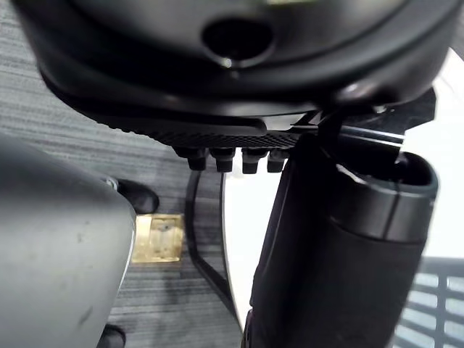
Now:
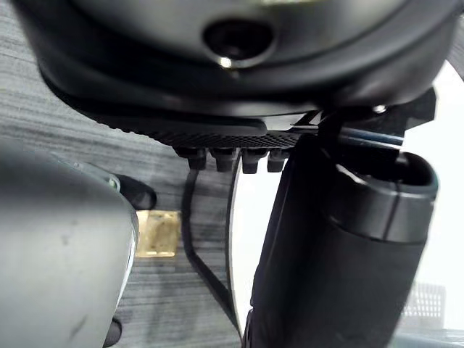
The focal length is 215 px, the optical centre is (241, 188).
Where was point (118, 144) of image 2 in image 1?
[120, 150]
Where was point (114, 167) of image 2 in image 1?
[116, 172]
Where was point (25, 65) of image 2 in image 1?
[31, 81]
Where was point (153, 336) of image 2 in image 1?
[159, 347]
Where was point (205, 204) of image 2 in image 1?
[209, 207]
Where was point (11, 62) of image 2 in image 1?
[18, 79]
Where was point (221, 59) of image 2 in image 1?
moved
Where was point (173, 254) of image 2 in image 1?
[178, 258]
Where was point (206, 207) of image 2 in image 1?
[211, 210]
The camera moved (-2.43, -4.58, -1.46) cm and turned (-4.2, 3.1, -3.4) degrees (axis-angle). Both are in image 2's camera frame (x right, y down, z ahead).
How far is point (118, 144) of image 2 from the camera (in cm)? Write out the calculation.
Match in image 1: (120, 150)
Lens distortion: small
Without the rotation = (120, 150) rotated by (4.2, -3.1, 3.4) degrees = (105, 124)
Parallax in y = 124 - 144 = -20 px
Pixels from centre = 124 - 188 = -64 px
Depth = (focal length * move down - pixels from centre * move ahead) / parallax = (215 * (-4.58) - (-64) * (-1.46)) / (-20) = (-984.7 - 93.44) / (-20) = -1078.14 / (-20) = 53.9 cm
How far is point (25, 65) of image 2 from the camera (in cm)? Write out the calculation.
Match in image 1: (31, 81)
Lens distortion: too large to triangulate
Depth ~ 47.4 cm
